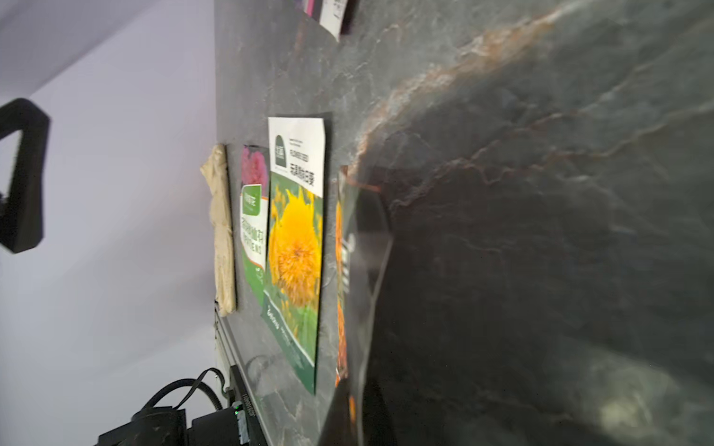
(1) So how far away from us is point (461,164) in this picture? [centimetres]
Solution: ~10.3 centimetres.
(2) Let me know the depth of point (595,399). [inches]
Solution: ~3.0 inches.
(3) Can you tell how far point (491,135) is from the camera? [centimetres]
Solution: ~9.4 centimetres.
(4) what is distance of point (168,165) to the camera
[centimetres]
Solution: ~58.6 centimetres.
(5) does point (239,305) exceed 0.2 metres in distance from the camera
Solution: Yep.
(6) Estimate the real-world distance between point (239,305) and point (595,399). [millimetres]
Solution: ~422 millimetres.
